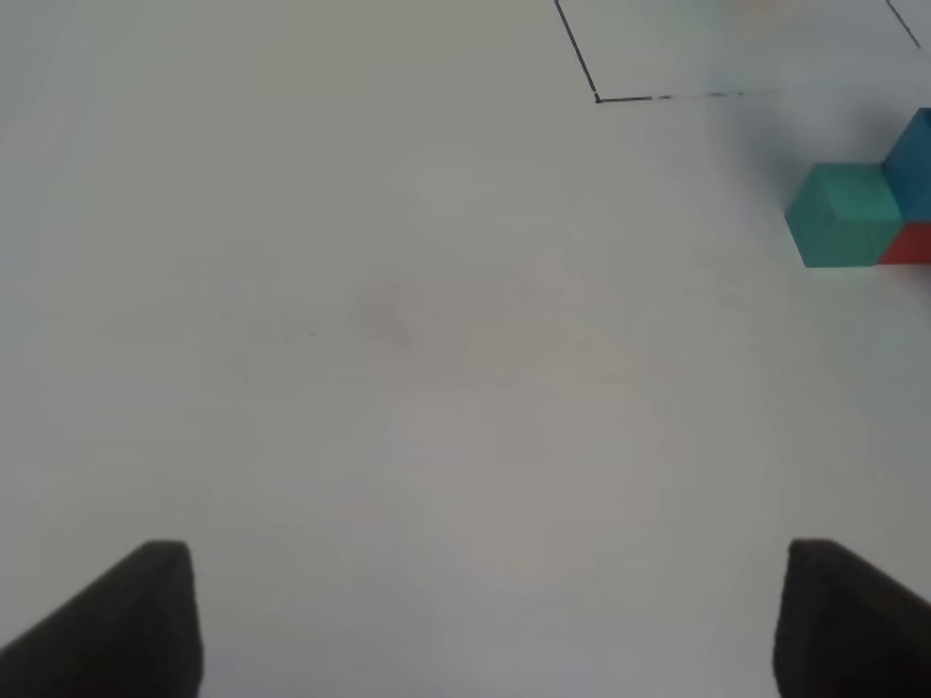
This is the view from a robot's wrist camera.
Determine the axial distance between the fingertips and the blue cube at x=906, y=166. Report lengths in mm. Around 352 millimeters
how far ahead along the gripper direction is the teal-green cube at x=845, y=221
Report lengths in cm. Around 34.0 centimeters
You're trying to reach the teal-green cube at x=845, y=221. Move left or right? Right
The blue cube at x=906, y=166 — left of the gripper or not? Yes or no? No
